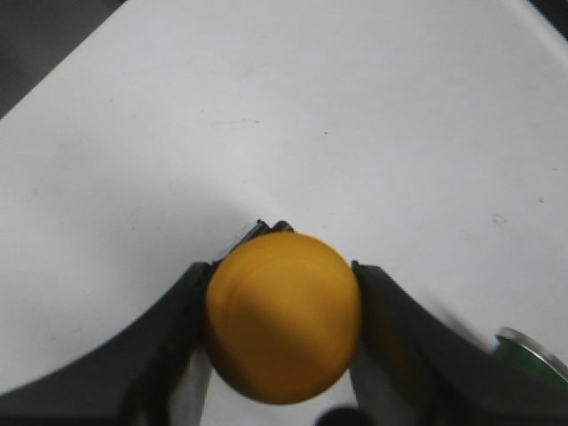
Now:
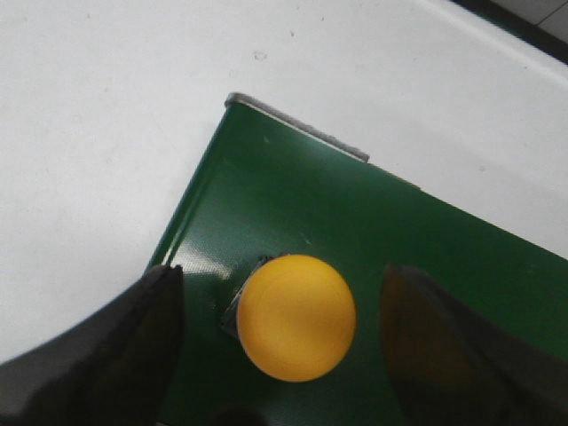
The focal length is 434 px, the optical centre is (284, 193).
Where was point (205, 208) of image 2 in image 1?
out of view
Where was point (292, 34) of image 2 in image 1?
[540, 199]
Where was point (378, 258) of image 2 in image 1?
out of view
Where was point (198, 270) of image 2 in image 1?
out of view
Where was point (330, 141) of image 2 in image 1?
out of view
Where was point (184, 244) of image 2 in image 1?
out of view
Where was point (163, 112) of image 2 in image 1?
hidden
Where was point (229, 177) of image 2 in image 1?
out of view
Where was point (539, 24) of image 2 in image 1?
out of view
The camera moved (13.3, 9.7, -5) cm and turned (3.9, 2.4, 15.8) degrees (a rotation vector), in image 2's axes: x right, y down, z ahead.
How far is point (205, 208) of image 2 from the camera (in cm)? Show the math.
Same point in image 1: out of view, so can't triangulate
Depth by eye: about 21.1 cm
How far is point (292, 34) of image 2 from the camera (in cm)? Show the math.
Same point in image 1: (540, 199)
Lens distortion: small
Corrected for the turn = (540, 199) rotated by (-3.9, -2.4, -15.8) degrees = (512, 162)
Disparity in x = 512 - 292 = 220 px
Pixels from centre = 512 - 284 = 228 px
Depth = (focal length * move right - pixels from centre * move ahead) / disparity = (434 * 13.3 - 228 * (-5)) / 220 = (5772.2 - (-1140)) / 220 = 6912.2 / 220 = 31.4 cm
